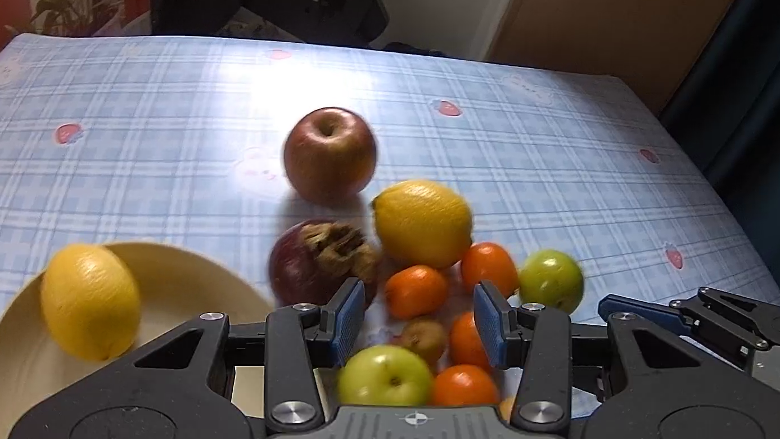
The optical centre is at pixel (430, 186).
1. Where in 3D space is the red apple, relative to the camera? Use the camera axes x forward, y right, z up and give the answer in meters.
[0.244, -0.057, 0.023]
